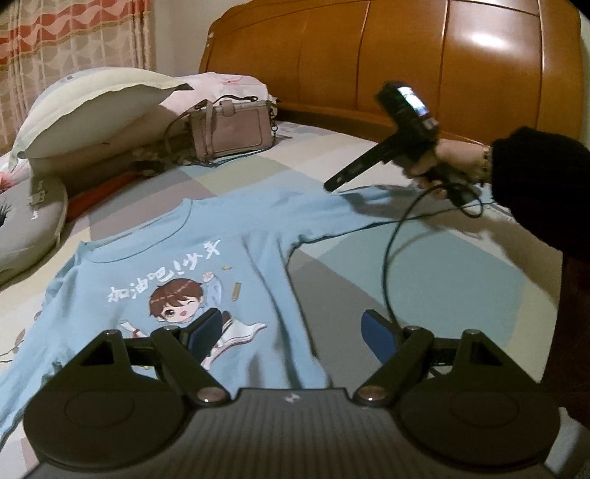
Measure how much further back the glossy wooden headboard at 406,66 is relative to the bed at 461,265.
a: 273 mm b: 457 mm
a
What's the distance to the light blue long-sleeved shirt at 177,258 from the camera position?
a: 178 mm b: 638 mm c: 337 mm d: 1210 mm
c
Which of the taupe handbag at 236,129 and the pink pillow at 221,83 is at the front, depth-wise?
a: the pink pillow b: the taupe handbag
b
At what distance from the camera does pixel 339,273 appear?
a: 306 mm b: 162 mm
a
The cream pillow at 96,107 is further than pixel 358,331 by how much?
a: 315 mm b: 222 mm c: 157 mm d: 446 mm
c
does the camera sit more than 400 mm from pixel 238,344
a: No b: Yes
a
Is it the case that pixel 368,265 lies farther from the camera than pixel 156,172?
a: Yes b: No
b
